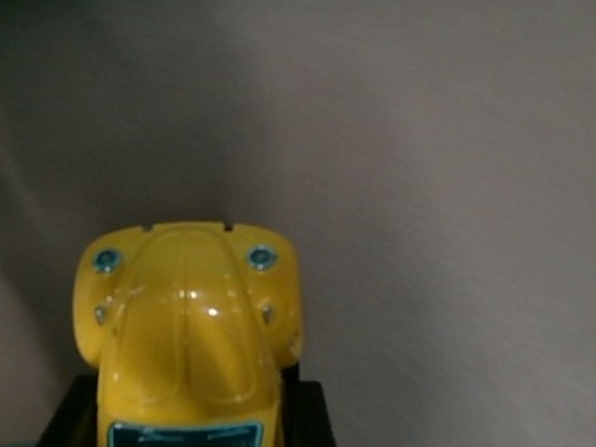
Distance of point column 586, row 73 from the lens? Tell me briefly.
Looks like 175 mm.
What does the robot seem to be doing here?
It seems to be picking up or putting down a toy car.
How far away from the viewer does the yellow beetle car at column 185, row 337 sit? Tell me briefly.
The depth is 132 mm.
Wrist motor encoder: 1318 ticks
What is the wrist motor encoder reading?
1318 ticks
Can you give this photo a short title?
Yellow toy car on a plain surface
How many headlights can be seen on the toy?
Two headlights can be seen.
